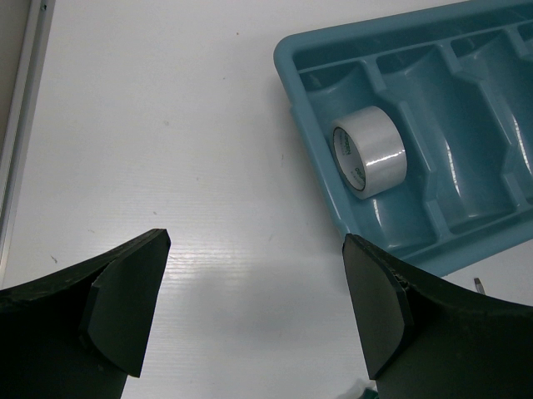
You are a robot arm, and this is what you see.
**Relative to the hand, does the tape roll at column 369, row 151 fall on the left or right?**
Right.

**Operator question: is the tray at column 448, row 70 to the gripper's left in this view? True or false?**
False.

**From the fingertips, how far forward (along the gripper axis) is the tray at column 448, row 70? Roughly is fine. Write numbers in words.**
Thirty-four centimetres.

